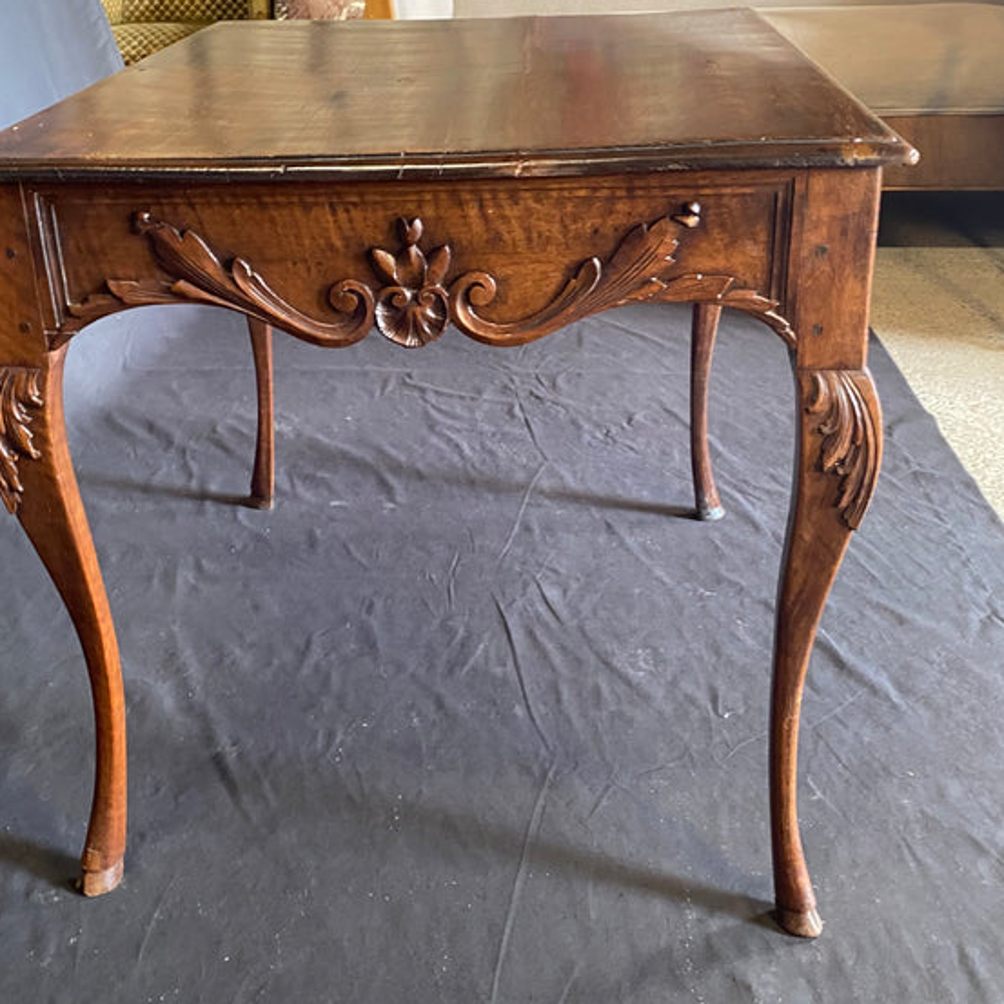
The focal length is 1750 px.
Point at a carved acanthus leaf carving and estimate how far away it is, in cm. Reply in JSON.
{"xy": [434, 296], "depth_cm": 147.9}
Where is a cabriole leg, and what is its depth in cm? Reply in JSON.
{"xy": [807, 592], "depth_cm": 154.9}
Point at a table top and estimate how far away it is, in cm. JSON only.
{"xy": [443, 106], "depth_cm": 159.4}
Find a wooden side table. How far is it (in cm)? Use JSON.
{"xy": [438, 251], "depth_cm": 146.6}
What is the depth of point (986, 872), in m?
1.652
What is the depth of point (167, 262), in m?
1.489
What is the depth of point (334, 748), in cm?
185.5
